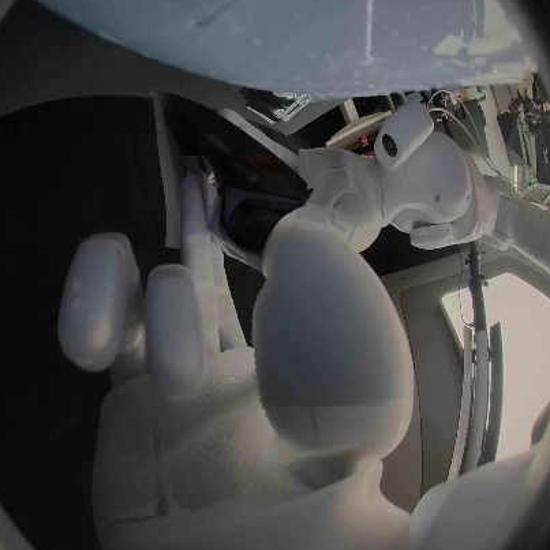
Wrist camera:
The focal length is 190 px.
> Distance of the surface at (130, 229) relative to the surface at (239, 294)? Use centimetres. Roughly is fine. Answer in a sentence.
From the surface at (239, 294) to the surface at (130, 229) it is 45 centimeters.
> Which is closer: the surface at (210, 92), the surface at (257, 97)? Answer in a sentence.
Between the surface at (210, 92) and the surface at (257, 97), the one more in the foreground is the surface at (210, 92).
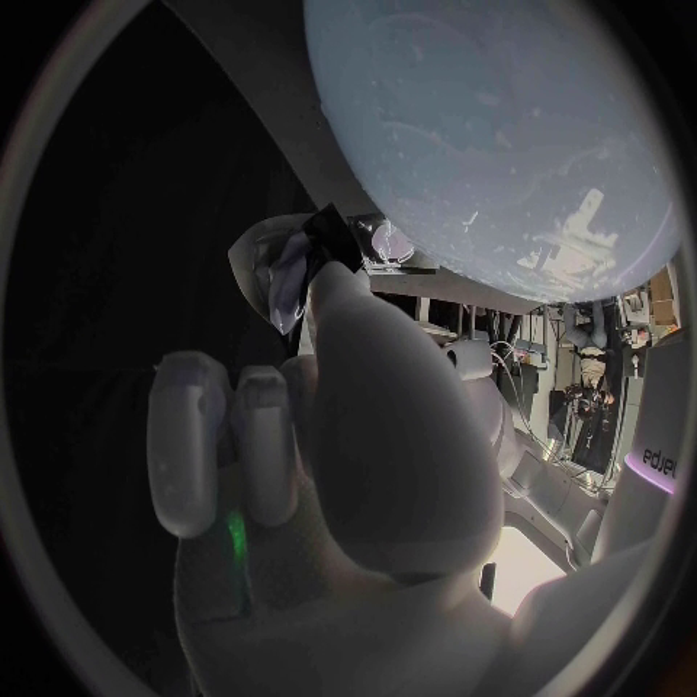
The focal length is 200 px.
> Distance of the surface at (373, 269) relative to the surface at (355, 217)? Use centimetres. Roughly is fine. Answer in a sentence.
From the surface at (355, 217) to the surface at (373, 269) it is 14 centimeters.
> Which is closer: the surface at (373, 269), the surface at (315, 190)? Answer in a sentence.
Between the surface at (373, 269) and the surface at (315, 190), the one more in the foreground is the surface at (315, 190).
